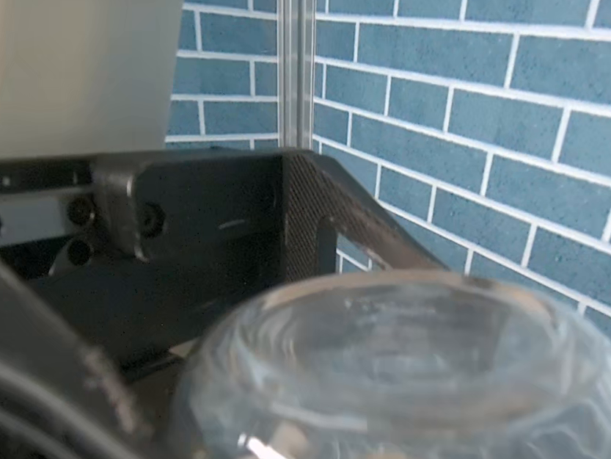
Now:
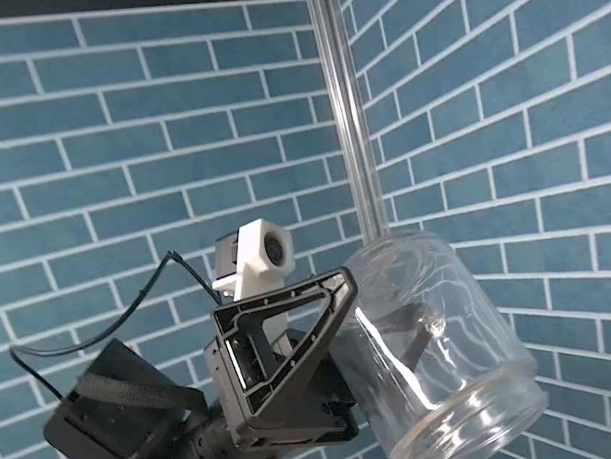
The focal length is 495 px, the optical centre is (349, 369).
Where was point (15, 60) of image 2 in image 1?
out of view
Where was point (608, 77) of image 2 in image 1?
out of view
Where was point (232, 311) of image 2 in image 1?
moved
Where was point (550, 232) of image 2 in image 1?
[518, 103]
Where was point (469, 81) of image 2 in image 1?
out of view
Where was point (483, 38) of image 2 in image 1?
out of view
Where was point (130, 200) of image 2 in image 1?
out of view
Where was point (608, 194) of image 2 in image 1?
[607, 72]
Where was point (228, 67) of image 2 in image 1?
out of view
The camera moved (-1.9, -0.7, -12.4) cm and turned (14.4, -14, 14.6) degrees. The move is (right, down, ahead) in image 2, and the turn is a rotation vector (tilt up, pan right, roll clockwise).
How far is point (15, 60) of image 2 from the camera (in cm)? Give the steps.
In image 1: out of view, so can't triangulate
Estimated depth ~ 60.0 cm
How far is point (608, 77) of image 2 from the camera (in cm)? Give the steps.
In image 1: out of view, so can't triangulate
Estimated depth ~ 45.5 cm
